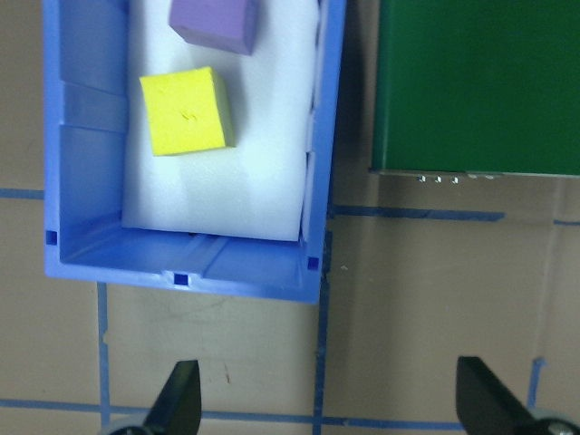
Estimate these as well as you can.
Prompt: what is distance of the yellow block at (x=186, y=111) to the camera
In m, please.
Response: Approximately 0.338 metres

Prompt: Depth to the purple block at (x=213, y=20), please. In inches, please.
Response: Approximately 13.1 inches

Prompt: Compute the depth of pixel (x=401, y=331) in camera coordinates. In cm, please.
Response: Approximately 45.5 centimetres

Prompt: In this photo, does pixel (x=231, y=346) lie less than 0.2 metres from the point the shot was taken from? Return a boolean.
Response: False

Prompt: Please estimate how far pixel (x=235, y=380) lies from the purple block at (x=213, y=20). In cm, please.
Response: Approximately 36.3 centimetres

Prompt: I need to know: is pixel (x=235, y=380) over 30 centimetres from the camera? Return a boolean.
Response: True

